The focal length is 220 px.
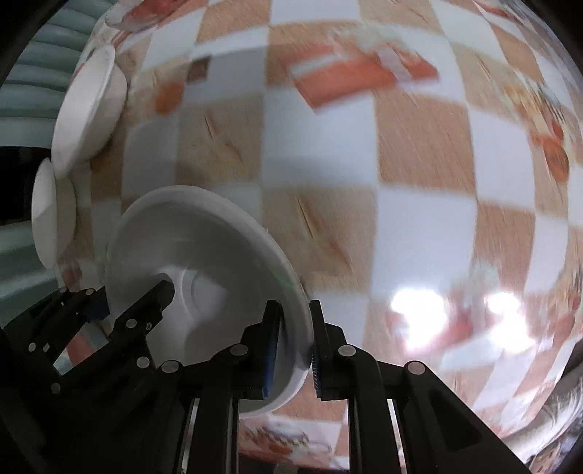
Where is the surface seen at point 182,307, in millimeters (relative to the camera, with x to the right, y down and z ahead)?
(-83, 45, 150)

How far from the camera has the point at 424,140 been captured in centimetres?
11.6

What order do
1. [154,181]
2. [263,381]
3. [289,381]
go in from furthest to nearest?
[154,181] → [289,381] → [263,381]

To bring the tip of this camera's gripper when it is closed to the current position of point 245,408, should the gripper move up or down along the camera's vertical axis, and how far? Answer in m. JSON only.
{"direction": "down", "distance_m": 0.071}

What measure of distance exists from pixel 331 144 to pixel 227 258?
0.321 ft

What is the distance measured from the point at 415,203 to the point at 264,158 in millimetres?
102

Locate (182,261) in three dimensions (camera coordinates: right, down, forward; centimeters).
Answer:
(-7.5, 0.9, 14.0)

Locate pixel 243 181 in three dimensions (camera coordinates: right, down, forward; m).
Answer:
(-0.033, -0.044, 0.142)

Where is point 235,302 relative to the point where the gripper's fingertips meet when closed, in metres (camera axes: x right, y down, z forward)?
(-0.042, 0.002, 0.024)

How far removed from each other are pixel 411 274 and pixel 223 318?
136 millimetres

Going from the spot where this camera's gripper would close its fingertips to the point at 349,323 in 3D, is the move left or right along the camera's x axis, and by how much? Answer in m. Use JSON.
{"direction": "right", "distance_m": 0.039}

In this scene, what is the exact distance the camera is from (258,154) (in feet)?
0.448

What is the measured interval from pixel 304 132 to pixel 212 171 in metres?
0.069

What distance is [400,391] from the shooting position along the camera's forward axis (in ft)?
0.204

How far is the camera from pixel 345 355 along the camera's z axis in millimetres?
74

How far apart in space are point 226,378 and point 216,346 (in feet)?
0.324

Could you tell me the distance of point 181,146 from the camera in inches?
5.66

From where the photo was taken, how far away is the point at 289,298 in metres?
0.104

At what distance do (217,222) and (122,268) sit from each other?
8.6 cm

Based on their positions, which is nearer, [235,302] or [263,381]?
[263,381]

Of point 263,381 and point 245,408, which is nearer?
point 263,381

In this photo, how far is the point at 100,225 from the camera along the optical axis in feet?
0.570

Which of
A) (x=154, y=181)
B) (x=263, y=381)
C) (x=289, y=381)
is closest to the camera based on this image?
(x=263, y=381)

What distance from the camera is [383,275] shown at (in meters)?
0.138

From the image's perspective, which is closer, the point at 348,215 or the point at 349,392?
the point at 349,392

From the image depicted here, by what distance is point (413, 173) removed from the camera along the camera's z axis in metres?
0.123

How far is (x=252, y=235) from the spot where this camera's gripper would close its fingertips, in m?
0.055
